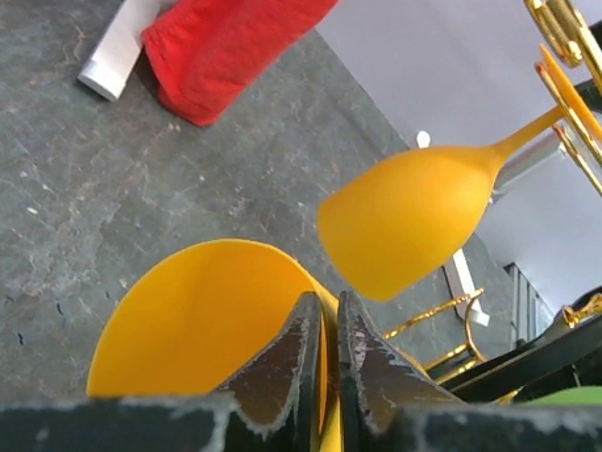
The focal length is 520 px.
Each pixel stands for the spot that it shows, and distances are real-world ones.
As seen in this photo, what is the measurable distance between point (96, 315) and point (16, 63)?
19.3cm

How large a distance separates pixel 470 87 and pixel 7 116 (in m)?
0.701

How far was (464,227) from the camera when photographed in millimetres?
289

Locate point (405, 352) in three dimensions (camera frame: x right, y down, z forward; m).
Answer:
(0.109, 0.132, 0.528)

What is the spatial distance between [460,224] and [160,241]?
0.213 metres

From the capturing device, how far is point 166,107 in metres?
0.463

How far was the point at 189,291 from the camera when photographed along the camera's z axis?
16.2cm

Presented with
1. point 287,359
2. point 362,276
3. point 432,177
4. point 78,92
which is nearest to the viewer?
point 287,359

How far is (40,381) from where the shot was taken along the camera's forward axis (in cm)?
27.3

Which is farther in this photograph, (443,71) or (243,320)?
(443,71)

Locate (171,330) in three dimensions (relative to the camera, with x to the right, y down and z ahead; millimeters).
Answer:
(-40, 32, 162)

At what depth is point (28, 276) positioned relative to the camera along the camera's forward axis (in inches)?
11.78

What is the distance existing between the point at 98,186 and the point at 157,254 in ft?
0.204

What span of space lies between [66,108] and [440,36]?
0.633 m

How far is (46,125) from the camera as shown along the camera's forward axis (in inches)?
14.34

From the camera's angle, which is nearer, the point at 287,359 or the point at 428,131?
the point at 287,359

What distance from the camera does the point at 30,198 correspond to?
0.326 m

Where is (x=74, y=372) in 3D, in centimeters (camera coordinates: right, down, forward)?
(-12.4, 8.0, 28.8)

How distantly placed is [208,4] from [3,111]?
17.5cm

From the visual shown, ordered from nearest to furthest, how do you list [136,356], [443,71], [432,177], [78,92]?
[136,356]
[432,177]
[78,92]
[443,71]

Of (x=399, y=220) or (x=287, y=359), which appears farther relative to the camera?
(x=399, y=220)

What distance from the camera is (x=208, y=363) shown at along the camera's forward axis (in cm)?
16.7

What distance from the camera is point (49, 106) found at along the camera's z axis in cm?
37.4
